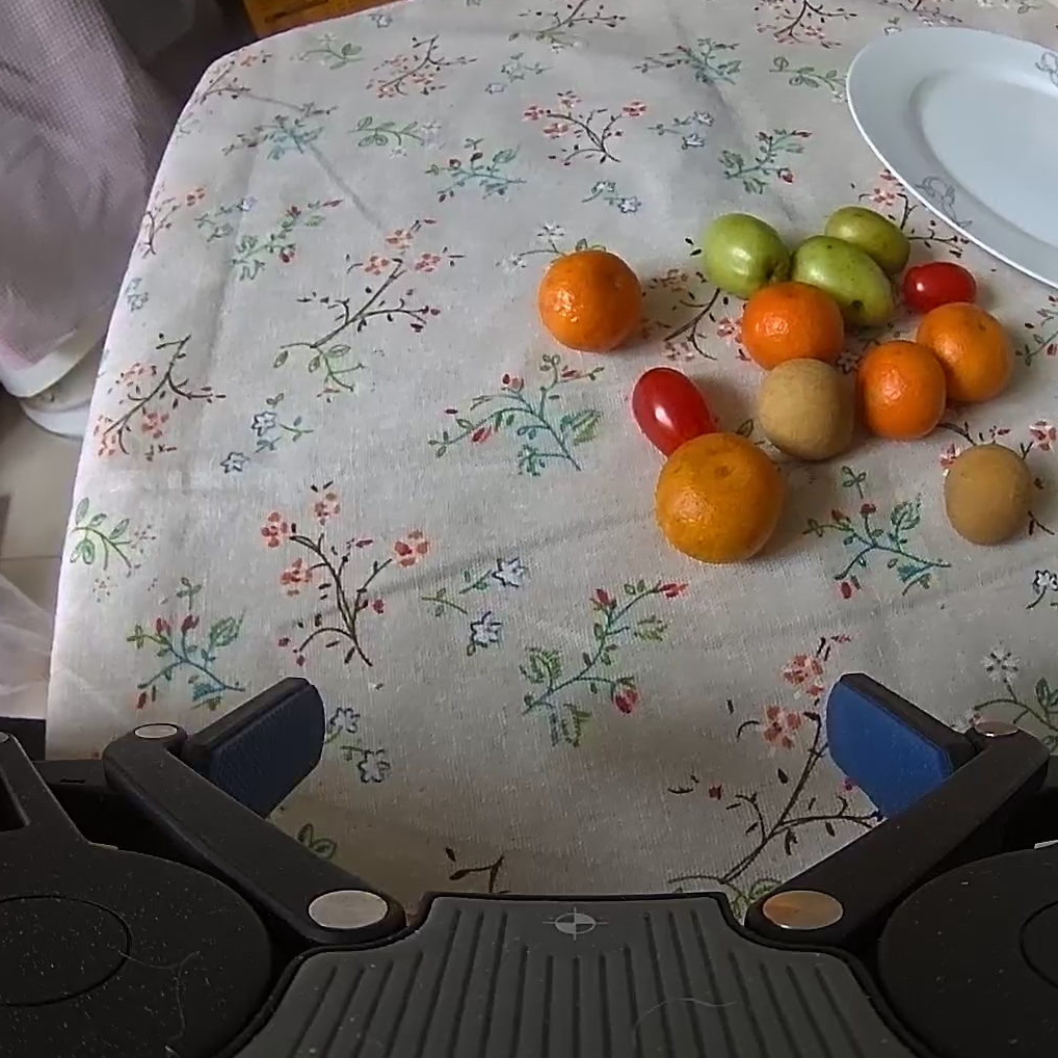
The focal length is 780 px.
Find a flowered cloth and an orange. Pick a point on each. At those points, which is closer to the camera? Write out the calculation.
Flowered cloth: at (347, 470), depth: about 23.6 cm
Orange: at (717, 484), depth: about 19.5 cm
Compare the depths: 19.5 < 23.6
Closer: orange
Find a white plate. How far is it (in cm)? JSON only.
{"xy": [1023, 147], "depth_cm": 29.1}
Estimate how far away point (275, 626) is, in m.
0.213
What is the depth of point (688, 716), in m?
0.193
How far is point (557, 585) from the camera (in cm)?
21.4
